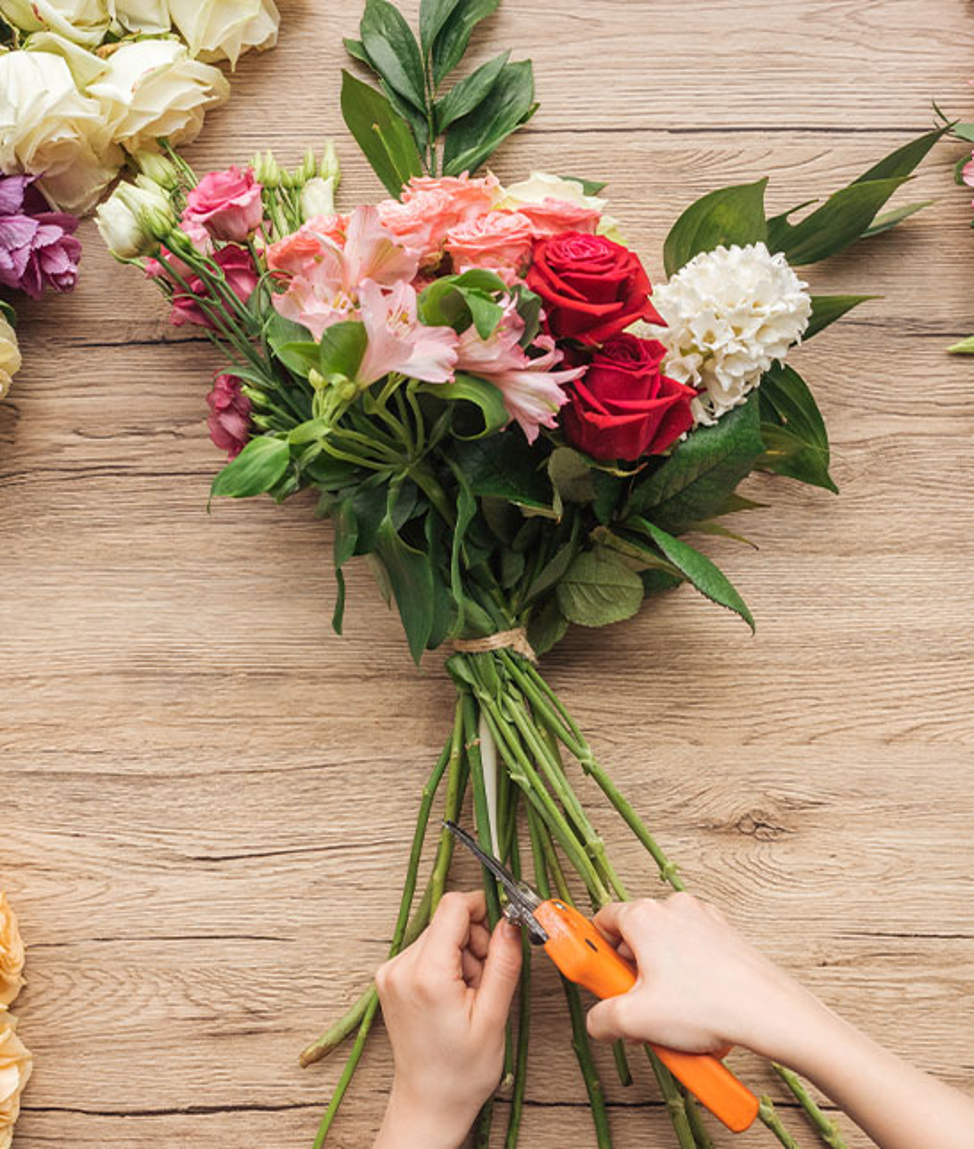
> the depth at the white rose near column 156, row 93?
78.0 cm
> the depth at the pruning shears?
67.4 cm
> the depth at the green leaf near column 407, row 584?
70.7 cm
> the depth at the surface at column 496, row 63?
79.9 cm
